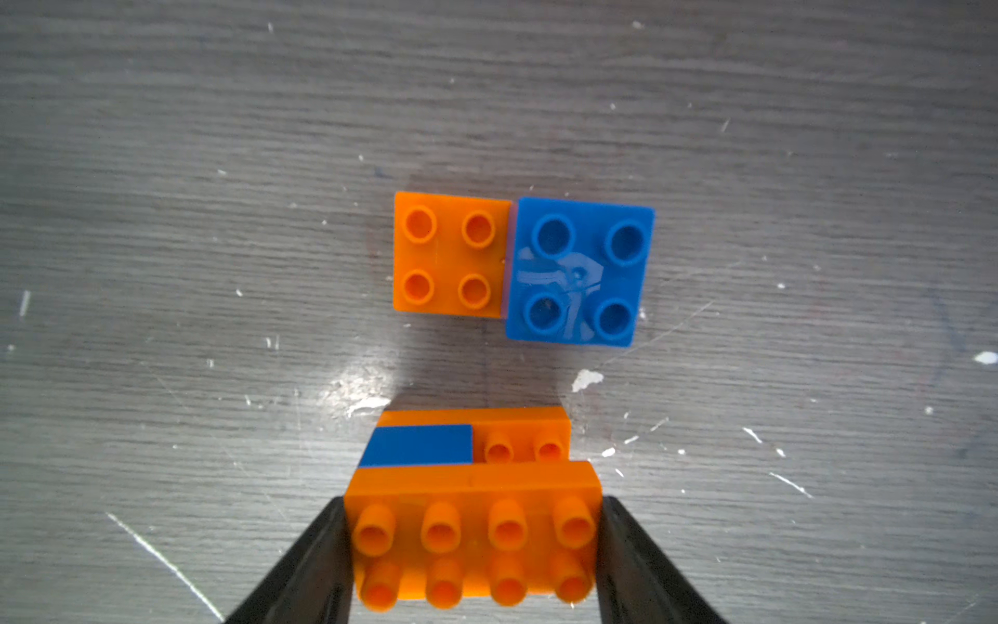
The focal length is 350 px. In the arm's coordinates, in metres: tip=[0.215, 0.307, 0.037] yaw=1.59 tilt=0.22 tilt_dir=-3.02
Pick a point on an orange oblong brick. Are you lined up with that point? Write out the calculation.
Orange oblong brick: pixel (476, 541)
Spot straight below the gripper: (485, 512)
Gap right in the picture ~ -0.002 m
Gap up in the picture ~ 0.001 m
Picture right, in the arm's axes = (cos(yaw), sin(yaw)) = (cos(1.59), sin(1.59)) = (-0.019, 1.000)
Picture up, in the arm's axes = (-sin(yaw), cos(yaw)) = (-1.000, -0.019)
Move = gap right * picture right + gap up * picture up = -0.002 * (-0.019, 1.000) + 0.001 * (-1.000, -0.019) = (-0.001, -0.002) m
Goal = tip + move = (0.215, 0.307) + (-0.001, -0.002) = (0.214, 0.305) m
Distance to move = sqrt((-0.001)**2 + (-0.002)**2) = 0.002 m
Lined up (within 0.02 m)? 0.002 < 0.02, so yes
